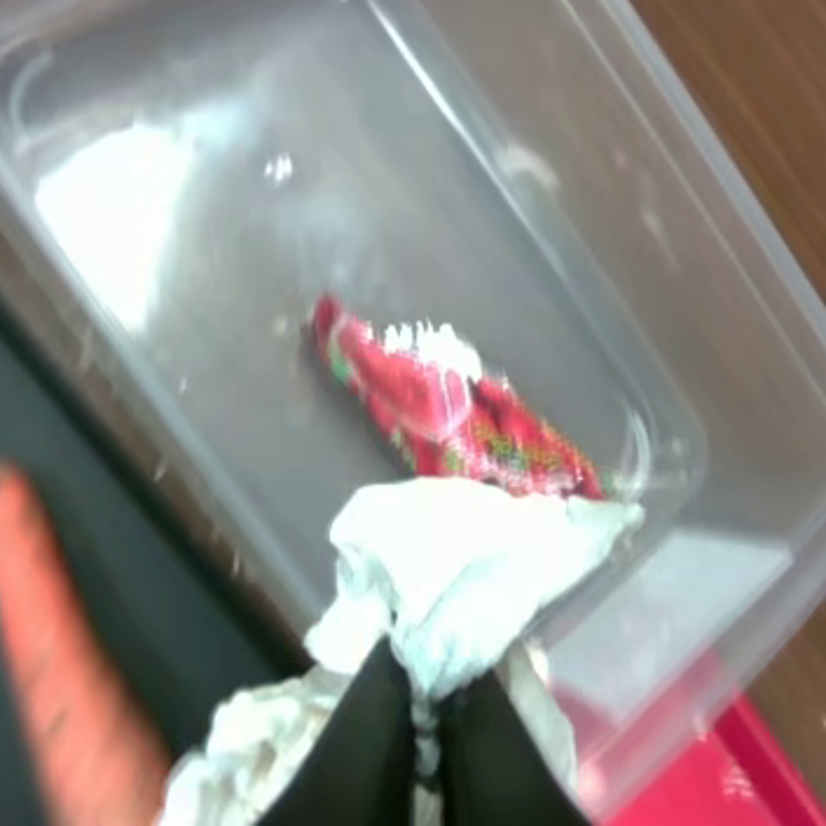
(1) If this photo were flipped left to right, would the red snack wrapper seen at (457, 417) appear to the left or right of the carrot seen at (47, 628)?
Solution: left
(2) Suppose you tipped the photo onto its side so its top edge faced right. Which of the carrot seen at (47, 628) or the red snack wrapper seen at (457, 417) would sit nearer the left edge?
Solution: the carrot
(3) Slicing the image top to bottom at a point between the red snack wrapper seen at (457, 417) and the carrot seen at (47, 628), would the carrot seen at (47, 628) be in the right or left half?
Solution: left
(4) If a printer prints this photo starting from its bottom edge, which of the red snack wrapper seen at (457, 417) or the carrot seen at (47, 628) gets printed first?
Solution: the carrot
